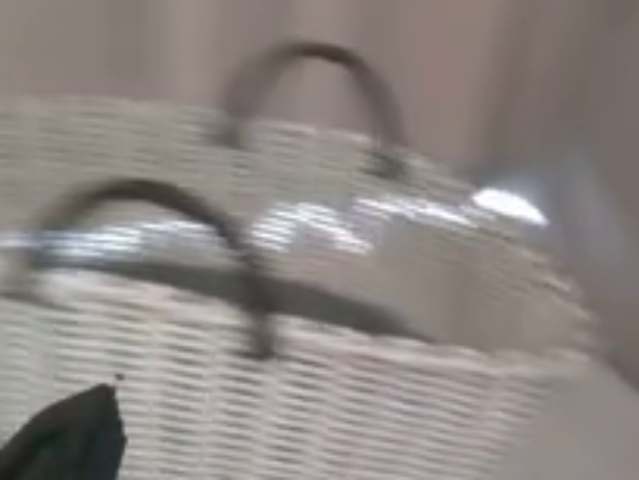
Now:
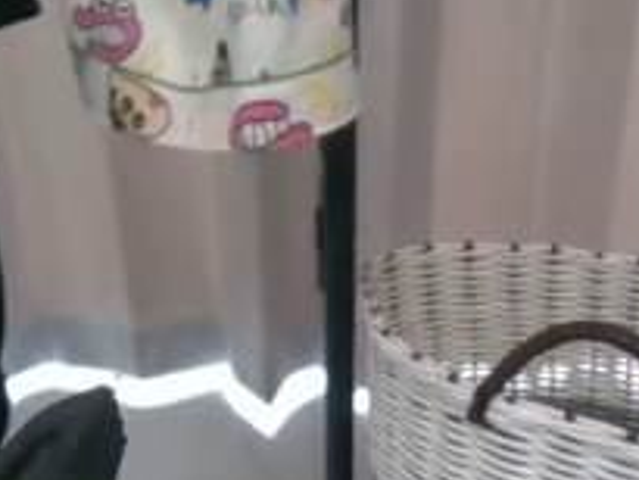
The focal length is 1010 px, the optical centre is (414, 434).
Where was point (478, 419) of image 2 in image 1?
[27, 294]
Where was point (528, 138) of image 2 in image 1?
out of view
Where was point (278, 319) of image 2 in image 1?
out of view
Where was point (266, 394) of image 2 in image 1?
out of view
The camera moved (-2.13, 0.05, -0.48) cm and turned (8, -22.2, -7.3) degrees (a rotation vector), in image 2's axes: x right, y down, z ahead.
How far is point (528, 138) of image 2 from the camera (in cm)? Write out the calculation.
In image 1: out of view, so can't triangulate
Depth ≈ 136.7 cm
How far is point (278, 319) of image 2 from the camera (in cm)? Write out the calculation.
In image 1: out of view, so can't triangulate
Depth ≈ 143.3 cm
